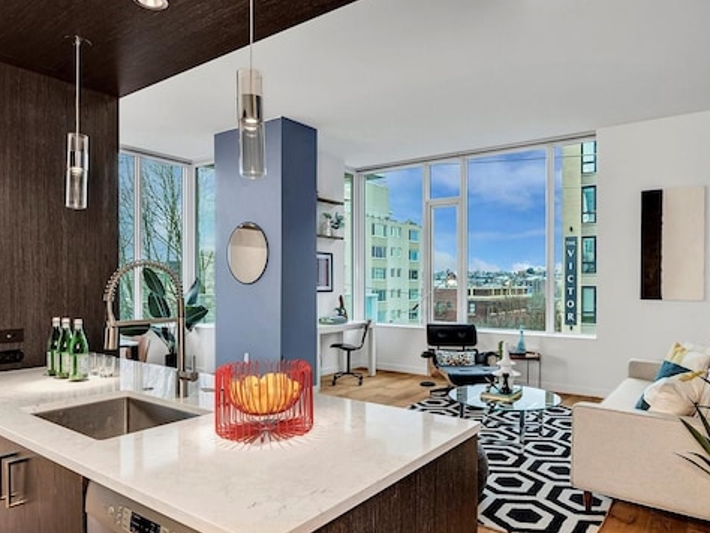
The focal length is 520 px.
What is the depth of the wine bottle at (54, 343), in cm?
221.9
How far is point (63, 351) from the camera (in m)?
2.16
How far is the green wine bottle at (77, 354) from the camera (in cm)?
214.2
